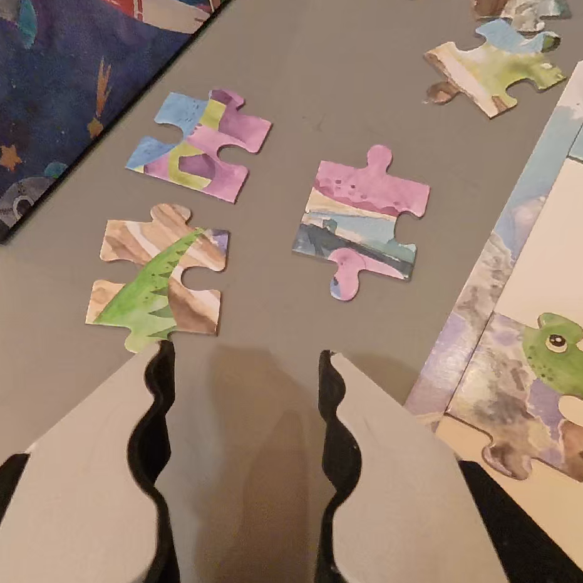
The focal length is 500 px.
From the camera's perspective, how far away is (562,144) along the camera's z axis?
0.241 meters

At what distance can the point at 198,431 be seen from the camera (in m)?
0.158

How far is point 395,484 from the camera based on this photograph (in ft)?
0.274

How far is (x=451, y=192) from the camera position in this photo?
223mm

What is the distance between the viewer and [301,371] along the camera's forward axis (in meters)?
0.173

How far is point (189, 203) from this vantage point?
209 mm

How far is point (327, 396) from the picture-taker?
0.412 feet
